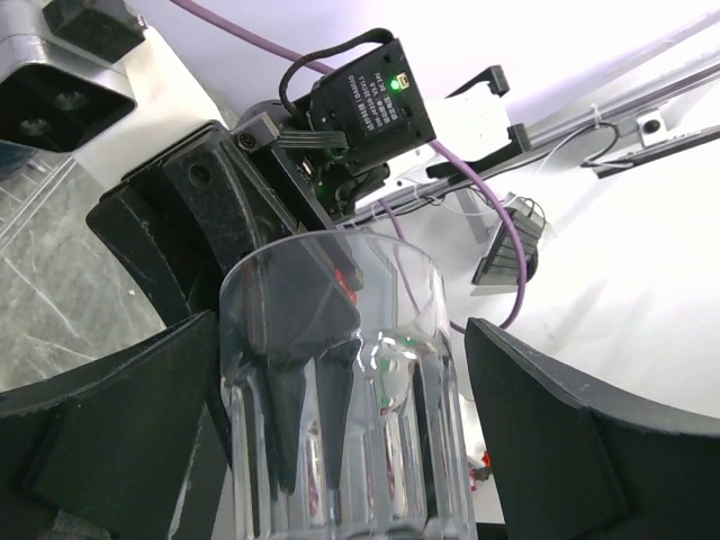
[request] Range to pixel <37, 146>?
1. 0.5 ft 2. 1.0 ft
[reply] 1
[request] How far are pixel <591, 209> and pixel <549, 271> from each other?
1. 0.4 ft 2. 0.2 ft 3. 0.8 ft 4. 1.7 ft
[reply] 3
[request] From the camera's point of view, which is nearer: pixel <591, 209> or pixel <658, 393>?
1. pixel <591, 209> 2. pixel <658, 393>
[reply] 1
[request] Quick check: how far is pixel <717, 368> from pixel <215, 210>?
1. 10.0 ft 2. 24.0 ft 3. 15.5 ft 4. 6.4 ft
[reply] 4
